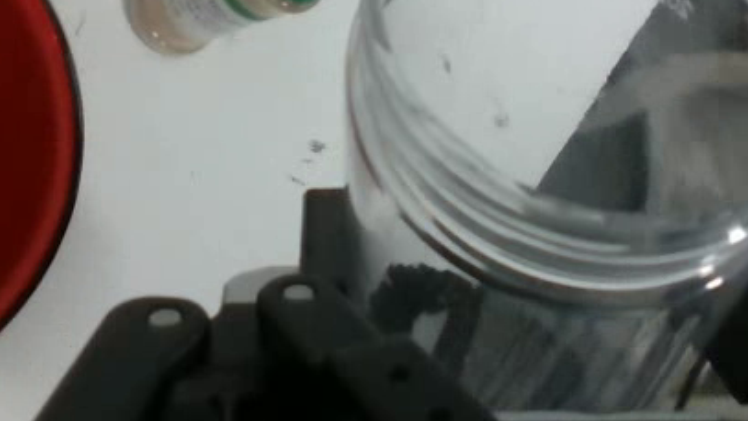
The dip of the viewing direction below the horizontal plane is 45°.
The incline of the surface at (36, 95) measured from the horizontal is 65°.
